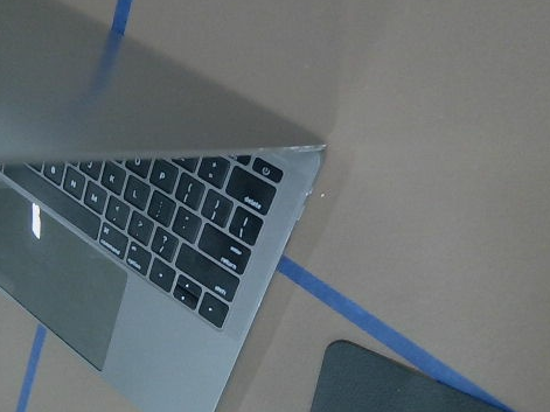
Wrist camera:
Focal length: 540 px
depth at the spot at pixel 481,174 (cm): 24
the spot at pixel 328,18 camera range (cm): 26
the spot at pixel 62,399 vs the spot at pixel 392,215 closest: spot at pixel 392,215
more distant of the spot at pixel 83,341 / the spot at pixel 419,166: spot at pixel 83,341
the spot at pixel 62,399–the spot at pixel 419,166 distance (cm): 33
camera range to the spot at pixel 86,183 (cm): 34
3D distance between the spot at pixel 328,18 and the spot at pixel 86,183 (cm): 18
